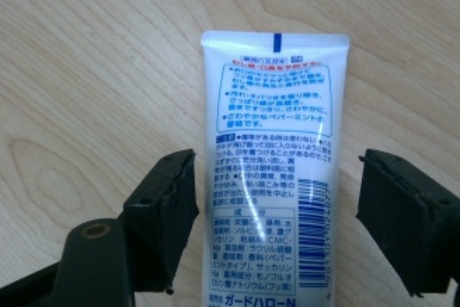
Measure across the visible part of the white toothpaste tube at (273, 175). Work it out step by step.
Actual size ≈ 4.4 cm
Edge pixels: (206, 175), (336, 175)
Size in the image = 336 - 206 = 130 px
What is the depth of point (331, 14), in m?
0.137
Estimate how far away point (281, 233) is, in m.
0.089
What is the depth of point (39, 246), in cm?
12.2
